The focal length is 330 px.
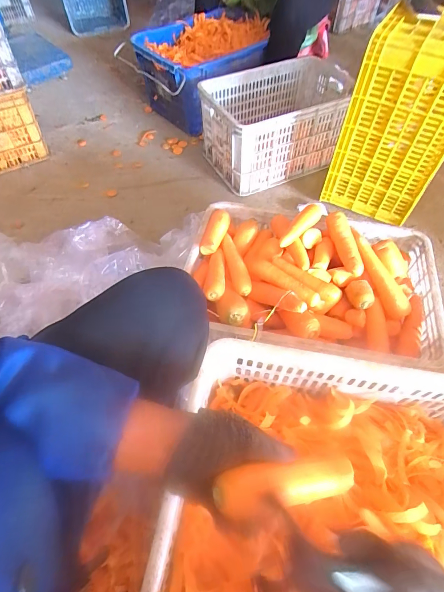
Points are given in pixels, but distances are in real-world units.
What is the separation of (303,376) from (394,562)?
39.9 cm

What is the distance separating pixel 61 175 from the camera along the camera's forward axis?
139.2cm

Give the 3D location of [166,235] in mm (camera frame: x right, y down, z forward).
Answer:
(-172, -188, 1038)

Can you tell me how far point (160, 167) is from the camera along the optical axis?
142.5cm

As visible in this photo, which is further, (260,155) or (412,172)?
(260,155)

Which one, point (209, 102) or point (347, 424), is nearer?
point (347, 424)

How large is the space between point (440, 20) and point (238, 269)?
2.753 ft

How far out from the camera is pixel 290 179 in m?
1.322

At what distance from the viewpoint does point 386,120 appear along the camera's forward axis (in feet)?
3.079

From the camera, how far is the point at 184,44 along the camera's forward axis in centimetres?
153.5

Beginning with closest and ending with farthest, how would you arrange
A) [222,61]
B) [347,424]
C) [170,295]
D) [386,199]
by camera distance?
1. [170,295]
2. [347,424]
3. [386,199]
4. [222,61]

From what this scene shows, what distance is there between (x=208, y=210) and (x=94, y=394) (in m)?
0.601

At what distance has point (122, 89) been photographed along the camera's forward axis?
5.680 ft

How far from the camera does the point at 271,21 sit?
1424mm

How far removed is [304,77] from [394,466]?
143.4cm

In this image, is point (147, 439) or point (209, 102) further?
point (209, 102)

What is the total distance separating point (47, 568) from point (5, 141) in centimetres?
151.1

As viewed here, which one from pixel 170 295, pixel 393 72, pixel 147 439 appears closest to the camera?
pixel 147 439

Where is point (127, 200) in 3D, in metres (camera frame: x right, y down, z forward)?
(-0.366, -0.371, 1.290)

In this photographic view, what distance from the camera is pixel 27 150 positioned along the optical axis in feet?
4.464

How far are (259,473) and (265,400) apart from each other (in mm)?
347

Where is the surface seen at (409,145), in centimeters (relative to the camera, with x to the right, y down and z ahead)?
(53.6, -43.0, 95.1)

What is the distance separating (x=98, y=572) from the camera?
2.054 feet
